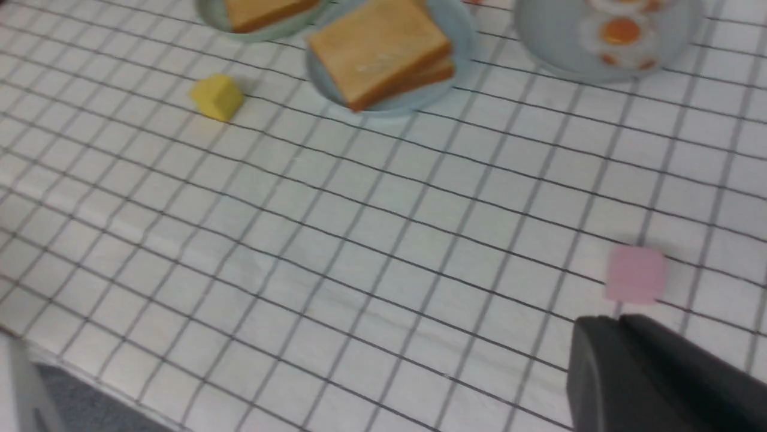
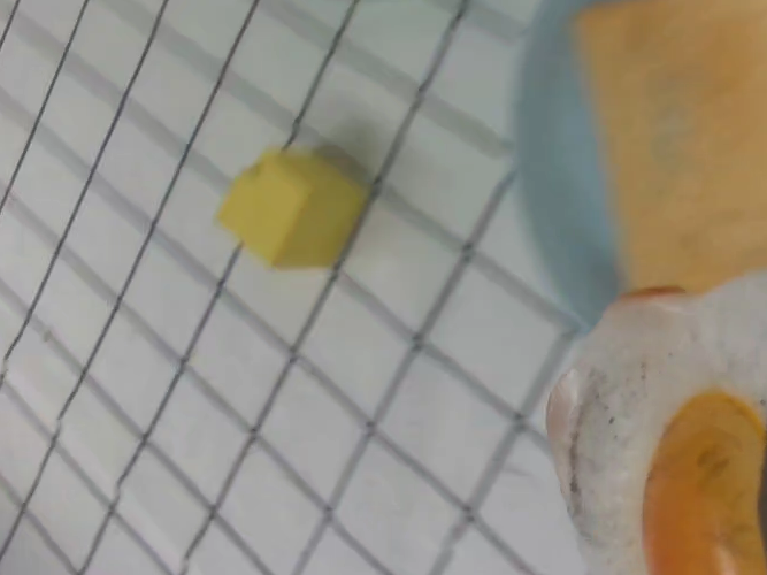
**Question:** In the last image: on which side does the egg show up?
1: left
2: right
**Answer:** 2

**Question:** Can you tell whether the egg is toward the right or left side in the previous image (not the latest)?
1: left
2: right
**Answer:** 2

